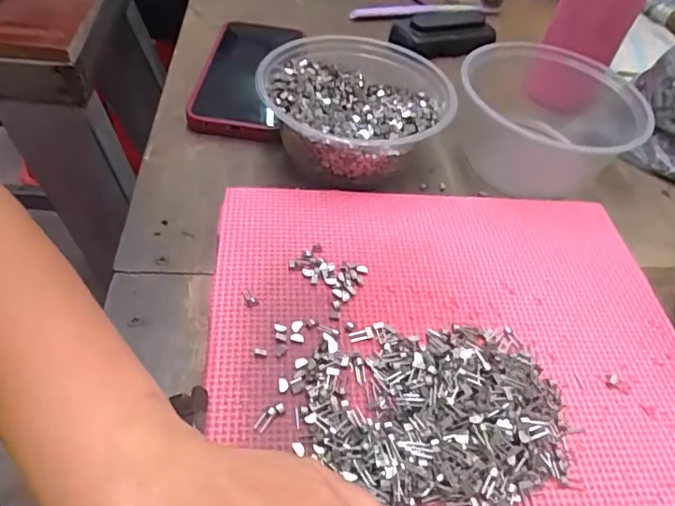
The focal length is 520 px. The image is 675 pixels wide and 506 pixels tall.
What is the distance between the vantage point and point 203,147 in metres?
0.397

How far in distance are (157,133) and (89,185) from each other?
0.987 feet

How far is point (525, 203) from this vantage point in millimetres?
373

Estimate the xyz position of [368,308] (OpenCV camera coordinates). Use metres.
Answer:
(0.018, 0.031, 0.294)

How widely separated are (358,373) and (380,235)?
0.100 m

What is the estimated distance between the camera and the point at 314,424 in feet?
0.794

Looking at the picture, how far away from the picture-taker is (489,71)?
1.390 feet

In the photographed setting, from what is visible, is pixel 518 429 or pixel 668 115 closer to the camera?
pixel 518 429

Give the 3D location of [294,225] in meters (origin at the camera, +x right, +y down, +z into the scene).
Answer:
(-0.027, -0.017, 0.331)

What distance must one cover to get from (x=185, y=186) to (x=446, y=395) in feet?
0.736

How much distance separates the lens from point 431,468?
0.229 m

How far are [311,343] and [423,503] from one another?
93mm

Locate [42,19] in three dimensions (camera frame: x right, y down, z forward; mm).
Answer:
(-305, -242, 544)

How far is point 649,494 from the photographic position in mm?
244

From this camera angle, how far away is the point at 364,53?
1.355 feet

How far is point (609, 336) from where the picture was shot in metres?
0.301

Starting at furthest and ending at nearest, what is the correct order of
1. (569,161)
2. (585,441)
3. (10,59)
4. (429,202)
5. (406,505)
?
(10,59) > (569,161) > (429,202) > (585,441) > (406,505)

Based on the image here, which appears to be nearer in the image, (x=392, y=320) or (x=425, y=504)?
(x=425, y=504)

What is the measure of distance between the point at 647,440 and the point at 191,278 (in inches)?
10.26

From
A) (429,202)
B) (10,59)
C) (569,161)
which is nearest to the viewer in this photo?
(429,202)

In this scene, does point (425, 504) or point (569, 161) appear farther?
point (569, 161)

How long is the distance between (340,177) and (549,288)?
0.154 metres

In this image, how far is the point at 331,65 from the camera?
41.1 cm
